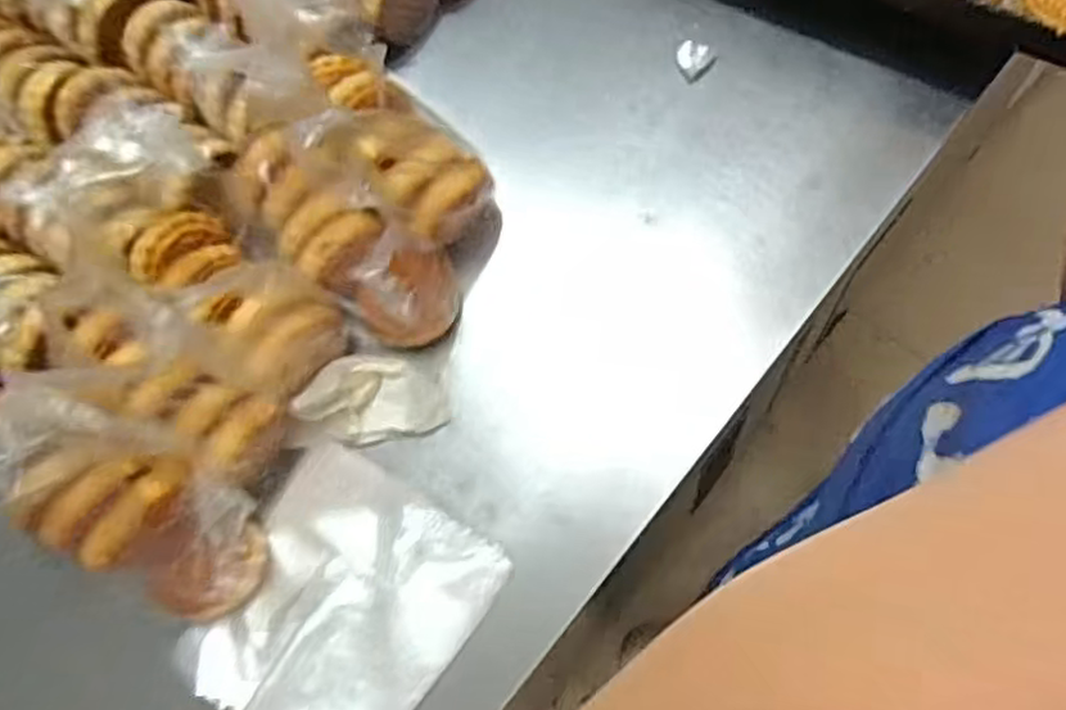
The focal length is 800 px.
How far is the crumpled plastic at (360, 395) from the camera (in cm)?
61.1
